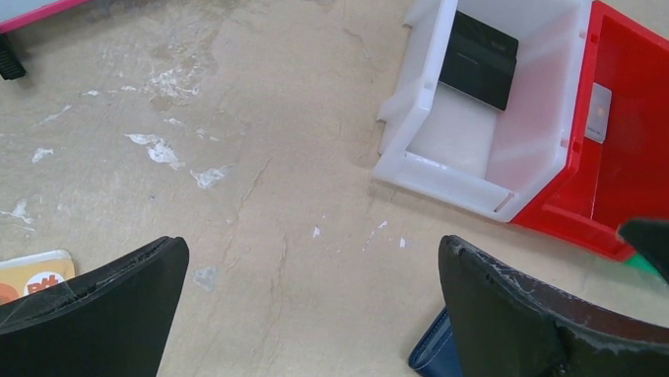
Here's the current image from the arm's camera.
Question: If you cut the picture in two and binned the half without the red bin at (623, 181), which half, right or left, did you bin?
Answer: left

Question: Suppose the wallet at (434, 362) were carried across to the other side of the gripper. Would the gripper then be to the right of it, as the camera sees it?
Answer: yes

